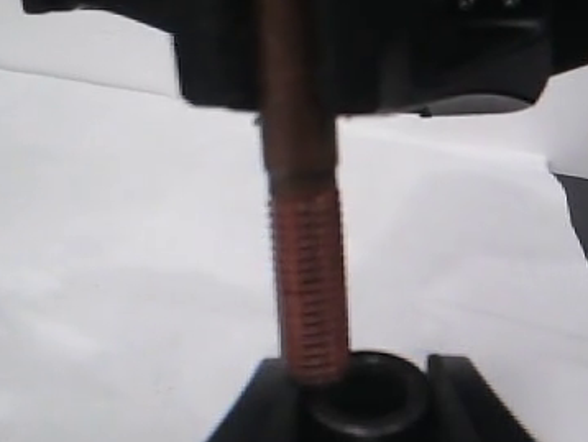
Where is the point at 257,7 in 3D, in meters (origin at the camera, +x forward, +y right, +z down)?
(0.084, -0.004, -0.022)

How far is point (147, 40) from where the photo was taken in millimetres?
772

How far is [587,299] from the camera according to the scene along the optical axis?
1.589ft

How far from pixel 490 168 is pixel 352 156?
125 millimetres

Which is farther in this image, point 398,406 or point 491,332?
point 491,332

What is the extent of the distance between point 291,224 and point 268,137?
0.037 ft

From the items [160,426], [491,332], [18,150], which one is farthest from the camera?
[18,150]

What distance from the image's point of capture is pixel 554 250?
54.9 cm

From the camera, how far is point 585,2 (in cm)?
15.0

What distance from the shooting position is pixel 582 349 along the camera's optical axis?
1.412 ft

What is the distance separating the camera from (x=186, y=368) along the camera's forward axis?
1.238 feet

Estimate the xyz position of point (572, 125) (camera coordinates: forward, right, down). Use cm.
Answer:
(70.8, 24.9, -8.5)

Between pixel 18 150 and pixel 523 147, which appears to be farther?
pixel 523 147

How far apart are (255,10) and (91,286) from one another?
0.37 m

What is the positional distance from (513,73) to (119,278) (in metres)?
0.35

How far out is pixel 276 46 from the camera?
3.34 inches

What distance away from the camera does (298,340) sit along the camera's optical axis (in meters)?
0.10

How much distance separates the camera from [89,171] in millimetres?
585

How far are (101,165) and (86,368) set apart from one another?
25.7 centimetres

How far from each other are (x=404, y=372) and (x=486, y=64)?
0.172 feet

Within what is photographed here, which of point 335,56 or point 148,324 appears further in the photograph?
point 148,324

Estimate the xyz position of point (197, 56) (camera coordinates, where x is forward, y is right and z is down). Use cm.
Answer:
(8.6, -1.0, -1.7)

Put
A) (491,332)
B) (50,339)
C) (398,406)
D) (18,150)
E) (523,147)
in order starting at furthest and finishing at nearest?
1. (523,147)
2. (18,150)
3. (491,332)
4. (50,339)
5. (398,406)
